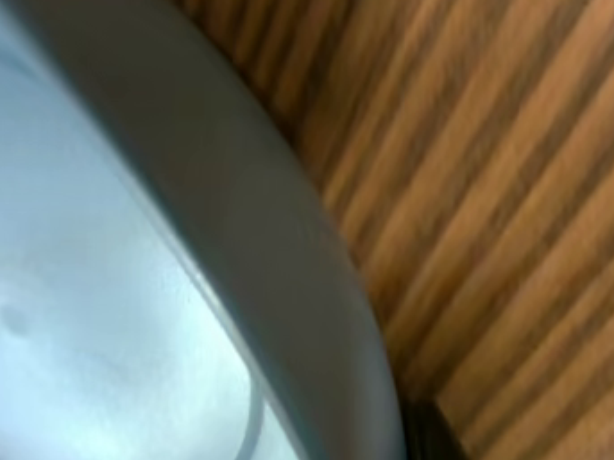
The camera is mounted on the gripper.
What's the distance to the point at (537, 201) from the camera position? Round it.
approximately 8 cm

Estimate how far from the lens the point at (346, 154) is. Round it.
approximately 9 cm

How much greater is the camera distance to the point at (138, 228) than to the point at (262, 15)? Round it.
approximately 2 cm

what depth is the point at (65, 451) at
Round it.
approximately 14 cm

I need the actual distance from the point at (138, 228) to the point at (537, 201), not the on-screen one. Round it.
approximately 7 cm

